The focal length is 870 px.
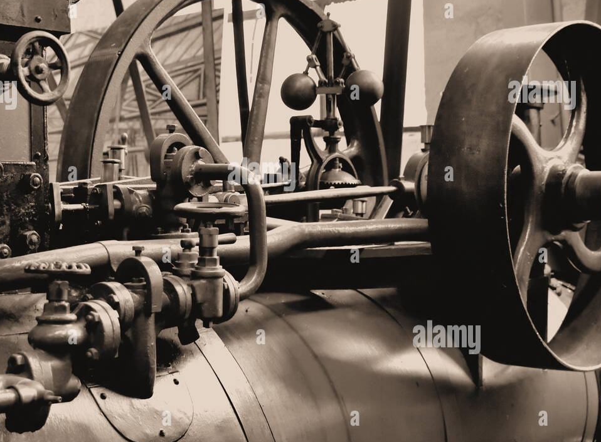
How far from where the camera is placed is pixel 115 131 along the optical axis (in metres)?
10.4

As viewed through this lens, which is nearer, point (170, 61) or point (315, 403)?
point (315, 403)

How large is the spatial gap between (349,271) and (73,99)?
940 millimetres

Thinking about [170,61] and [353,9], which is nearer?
[353,9]

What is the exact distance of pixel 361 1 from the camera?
7.71m

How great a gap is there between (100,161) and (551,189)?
1178 mm

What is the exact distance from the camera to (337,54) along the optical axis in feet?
10.3

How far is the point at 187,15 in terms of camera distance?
401 inches

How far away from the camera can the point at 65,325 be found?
1.37 metres

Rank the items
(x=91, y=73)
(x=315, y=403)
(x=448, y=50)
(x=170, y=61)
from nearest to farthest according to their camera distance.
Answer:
(x=315, y=403) < (x=91, y=73) < (x=448, y=50) < (x=170, y=61)

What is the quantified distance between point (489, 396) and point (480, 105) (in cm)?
92

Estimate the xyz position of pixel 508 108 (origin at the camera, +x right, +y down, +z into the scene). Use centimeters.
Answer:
(49, -27, 210)

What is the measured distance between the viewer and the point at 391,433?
2.27m

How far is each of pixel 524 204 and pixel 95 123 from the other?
1183mm

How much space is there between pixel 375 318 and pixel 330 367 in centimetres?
33

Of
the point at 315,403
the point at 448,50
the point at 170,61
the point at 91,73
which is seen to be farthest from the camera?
the point at 170,61

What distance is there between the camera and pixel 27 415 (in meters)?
1.26

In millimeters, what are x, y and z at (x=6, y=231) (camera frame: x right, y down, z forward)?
(-555, 20, 1628)

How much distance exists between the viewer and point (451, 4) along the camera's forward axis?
22.2 feet

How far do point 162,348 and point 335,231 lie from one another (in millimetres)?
578

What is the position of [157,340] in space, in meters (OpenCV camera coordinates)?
(-0.31, 0.26, 1.89)

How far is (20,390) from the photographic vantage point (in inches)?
47.8

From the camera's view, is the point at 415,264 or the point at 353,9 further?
the point at 353,9
